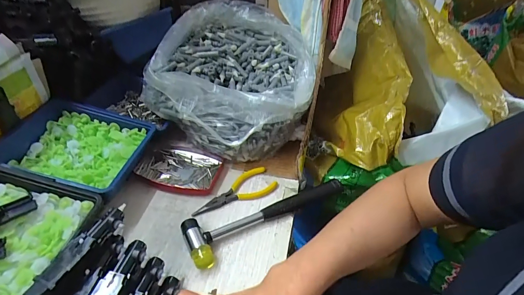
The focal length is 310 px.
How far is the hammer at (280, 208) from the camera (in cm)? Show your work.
Edges: (182, 234), (343, 189)
Actual span parallel to the image plane ≈ 22.6 cm
Apparent span = √((343 - 182)² + (234 - 189)²) = 167 px
Depth = focal length × actual span / apparent span = 310 × 22.6 / 167 = 42.0 cm
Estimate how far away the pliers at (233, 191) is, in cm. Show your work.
Edges: (191, 215), (277, 182)
Actual span parallel to the image plane ≈ 13.2 cm
Apparent span = √((277 - 191)² + (215 - 182)²) = 92 px
Depth = focal length × actual span / apparent span = 310 × 13.2 / 92 = 44.5 cm
